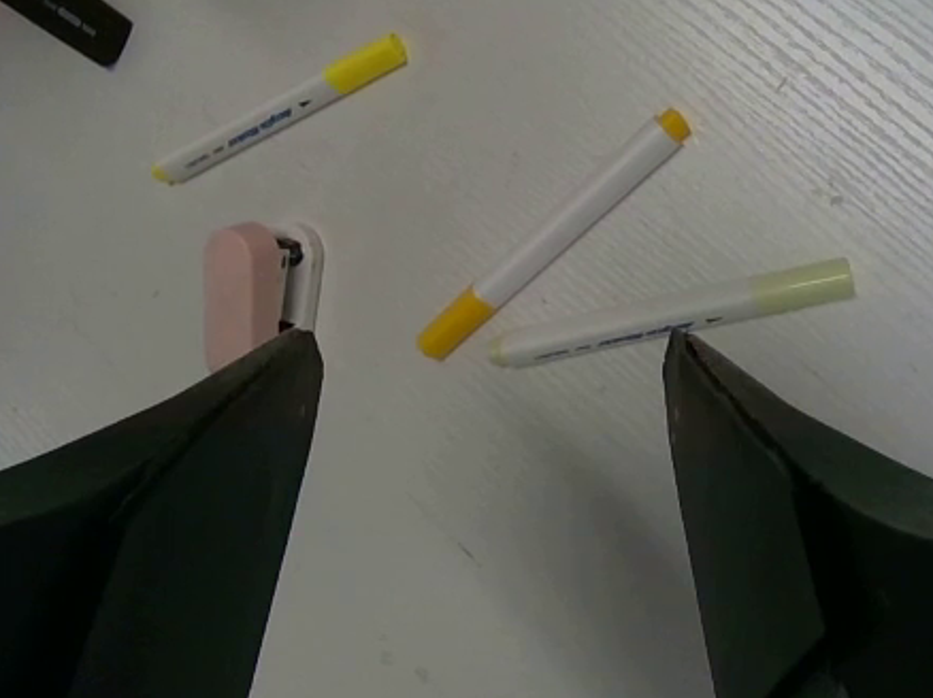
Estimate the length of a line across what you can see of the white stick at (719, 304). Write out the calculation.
Real size ≈ 12.1 cm
Edge pixels: (491, 352), (850, 277)
Apparent size = √((850 − 491)² + (352 − 277)²) = 367 px
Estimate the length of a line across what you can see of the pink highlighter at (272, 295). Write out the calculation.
Real size ≈ 4.1 cm
Edge pixels: (205, 295), (318, 295)
Apparent size = 318 − 205 = 113 px
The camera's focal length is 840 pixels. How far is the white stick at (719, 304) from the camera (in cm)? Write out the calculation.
Depth = focal length × real size / apparent size = 840 × 12.1 / 367 = 27.7 cm
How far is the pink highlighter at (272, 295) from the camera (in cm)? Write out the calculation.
Depth = focal length × real size / apparent size = 840 × 4.1 / 113 = 30.5 cm
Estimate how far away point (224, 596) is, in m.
0.106
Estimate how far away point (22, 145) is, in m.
0.384
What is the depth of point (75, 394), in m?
0.373
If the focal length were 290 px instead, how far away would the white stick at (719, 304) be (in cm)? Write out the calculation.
Depth = focal length × real size / apparent size = 290 × 12.1 / 367 = 9.6 cm
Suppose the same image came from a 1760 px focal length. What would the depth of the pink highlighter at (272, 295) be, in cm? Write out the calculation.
Depth = focal length × real size / apparent size = 1760 × 4.1 / 113 = 63.9 cm
